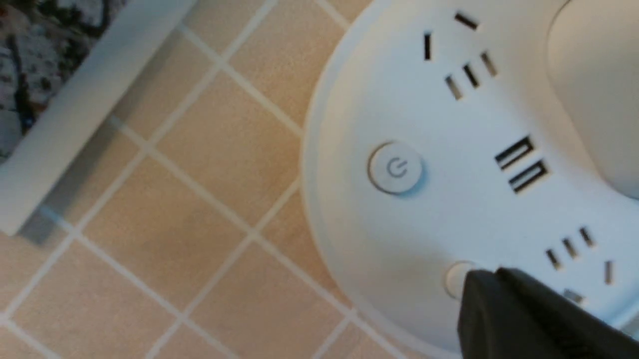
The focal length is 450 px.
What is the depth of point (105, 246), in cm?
16.0
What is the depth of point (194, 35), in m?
0.157
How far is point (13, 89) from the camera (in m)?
0.151
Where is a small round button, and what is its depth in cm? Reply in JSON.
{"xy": [396, 167], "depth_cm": 13.3}
